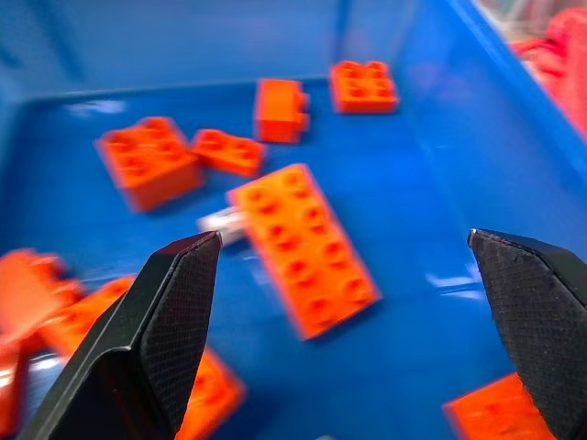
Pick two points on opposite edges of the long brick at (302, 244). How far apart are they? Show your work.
Physical span: about 6.6 cm
Endpoints: (267, 175), (342, 321)
Span in the image = sqrt((342 - 267)^2 + (321 - 175)^2) = 164 px
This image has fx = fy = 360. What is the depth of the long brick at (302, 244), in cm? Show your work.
Distance = focal length * physical span / span in the image = 360 * 6.6 / 164 = 14.5 cm
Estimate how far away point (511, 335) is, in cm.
8.4
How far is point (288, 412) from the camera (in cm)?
12.1
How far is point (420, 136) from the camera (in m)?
0.19
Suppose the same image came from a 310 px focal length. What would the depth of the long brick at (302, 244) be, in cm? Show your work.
Distance = focal length * physical span / span in the image = 310 * 6.6 / 164 = 12.5 cm
